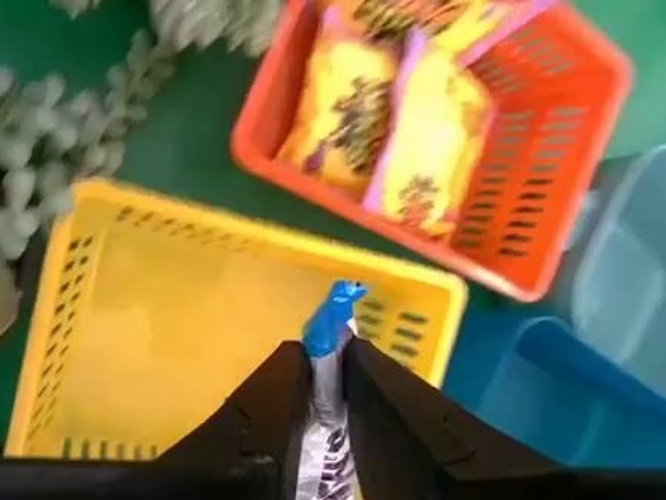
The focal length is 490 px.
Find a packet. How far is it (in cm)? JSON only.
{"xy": [336, 141], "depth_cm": 20.4}
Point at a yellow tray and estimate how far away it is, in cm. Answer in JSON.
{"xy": [185, 286], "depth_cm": 21.2}
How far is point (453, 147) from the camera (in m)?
0.222
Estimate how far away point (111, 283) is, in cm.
20.1
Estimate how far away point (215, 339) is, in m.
0.220
